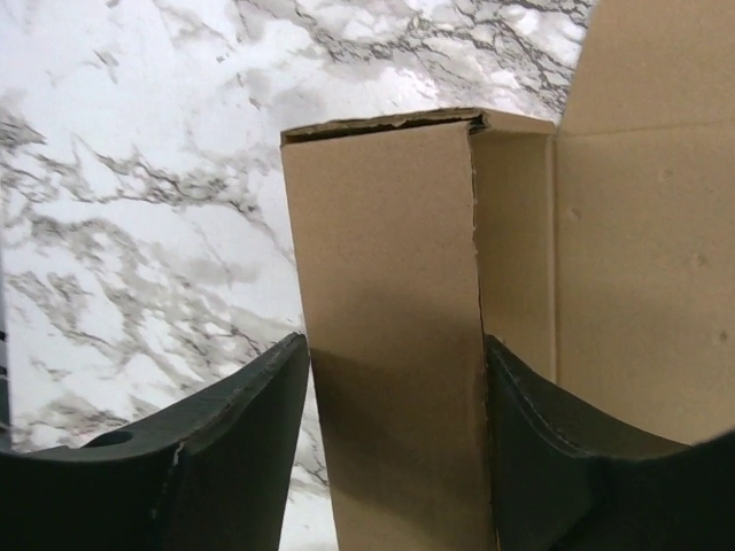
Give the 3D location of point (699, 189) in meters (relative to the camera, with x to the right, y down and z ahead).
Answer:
(0.116, -0.030, 0.162)

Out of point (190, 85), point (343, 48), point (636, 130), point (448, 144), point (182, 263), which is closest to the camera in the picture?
point (448, 144)

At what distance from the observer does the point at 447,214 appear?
10.9cm

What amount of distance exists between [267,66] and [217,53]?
0.088ft

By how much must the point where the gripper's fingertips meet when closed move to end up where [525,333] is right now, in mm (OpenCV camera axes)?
(57, 3, 49)

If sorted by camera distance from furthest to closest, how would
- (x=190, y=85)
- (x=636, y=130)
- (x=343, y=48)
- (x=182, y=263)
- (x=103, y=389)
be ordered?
(x=103, y=389), (x=182, y=263), (x=190, y=85), (x=343, y=48), (x=636, y=130)

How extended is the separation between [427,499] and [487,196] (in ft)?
0.37

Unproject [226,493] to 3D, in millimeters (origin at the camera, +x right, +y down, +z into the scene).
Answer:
(-23, 36, 84)

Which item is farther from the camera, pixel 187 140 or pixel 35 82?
pixel 35 82

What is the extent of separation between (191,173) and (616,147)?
0.19 metres

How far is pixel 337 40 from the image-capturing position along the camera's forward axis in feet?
0.68

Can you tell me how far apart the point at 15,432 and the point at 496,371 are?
39.3 cm

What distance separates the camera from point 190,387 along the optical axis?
11.38 inches

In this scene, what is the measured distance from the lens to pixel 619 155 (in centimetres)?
17.1

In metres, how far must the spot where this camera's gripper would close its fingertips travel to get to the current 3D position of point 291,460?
0.04

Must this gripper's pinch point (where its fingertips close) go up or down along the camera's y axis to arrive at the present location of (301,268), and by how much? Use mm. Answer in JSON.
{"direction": "up", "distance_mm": 22}

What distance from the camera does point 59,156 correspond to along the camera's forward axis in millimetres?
291

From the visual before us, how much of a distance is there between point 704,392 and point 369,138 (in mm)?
160

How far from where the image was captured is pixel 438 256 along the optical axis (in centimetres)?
11.3

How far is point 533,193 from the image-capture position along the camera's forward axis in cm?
18.5

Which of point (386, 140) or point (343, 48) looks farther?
point (343, 48)

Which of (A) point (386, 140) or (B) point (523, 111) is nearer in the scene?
(A) point (386, 140)

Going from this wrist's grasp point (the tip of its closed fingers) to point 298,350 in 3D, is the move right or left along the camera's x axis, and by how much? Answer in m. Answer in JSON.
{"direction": "left", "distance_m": 0.025}

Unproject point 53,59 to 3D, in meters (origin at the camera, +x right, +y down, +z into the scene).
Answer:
(-0.163, -0.113, 0.276)

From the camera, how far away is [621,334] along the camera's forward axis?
0.18m

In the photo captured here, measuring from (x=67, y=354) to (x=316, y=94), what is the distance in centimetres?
23.7

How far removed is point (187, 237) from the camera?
265 mm
